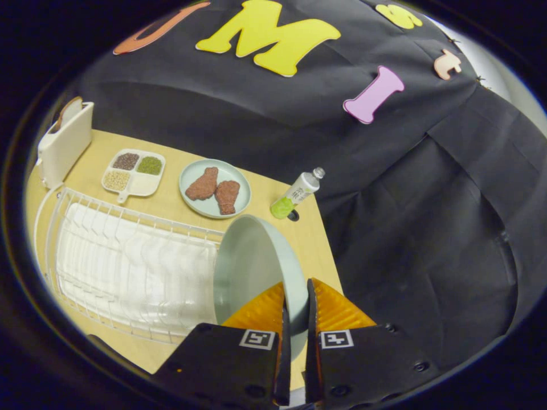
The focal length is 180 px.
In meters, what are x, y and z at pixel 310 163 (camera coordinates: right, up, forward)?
(0.156, 0.208, 0.761)

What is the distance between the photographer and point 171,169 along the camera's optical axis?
0.495 meters

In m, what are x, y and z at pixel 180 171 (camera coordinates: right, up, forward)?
(-0.292, 0.118, 0.508)

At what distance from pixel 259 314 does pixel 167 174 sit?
20.67 inches

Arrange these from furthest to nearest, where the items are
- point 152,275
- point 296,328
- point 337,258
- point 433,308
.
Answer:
point 337,258 > point 433,308 > point 152,275 > point 296,328

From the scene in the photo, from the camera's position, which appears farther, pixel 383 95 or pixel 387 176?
pixel 387 176

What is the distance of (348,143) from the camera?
26.97 inches

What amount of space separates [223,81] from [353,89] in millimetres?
440

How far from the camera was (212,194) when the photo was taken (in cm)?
49.6

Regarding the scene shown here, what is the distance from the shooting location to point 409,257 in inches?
25.07

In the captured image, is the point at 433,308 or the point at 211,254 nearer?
the point at 211,254

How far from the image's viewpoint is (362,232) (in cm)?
88.7

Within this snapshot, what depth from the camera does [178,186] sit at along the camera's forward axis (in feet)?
1.543

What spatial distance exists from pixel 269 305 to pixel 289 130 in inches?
25.65

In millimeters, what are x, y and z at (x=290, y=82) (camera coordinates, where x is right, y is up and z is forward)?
(34, 448, 457)

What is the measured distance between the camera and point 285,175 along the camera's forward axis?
807 mm

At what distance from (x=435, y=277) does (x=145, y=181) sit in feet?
3.731

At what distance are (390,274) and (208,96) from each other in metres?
1.128

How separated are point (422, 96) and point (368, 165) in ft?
1.674

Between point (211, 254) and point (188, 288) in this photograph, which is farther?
point (211, 254)

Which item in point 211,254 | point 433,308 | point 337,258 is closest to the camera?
point 211,254

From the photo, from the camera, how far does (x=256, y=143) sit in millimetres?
649

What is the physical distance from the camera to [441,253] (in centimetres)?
50.6
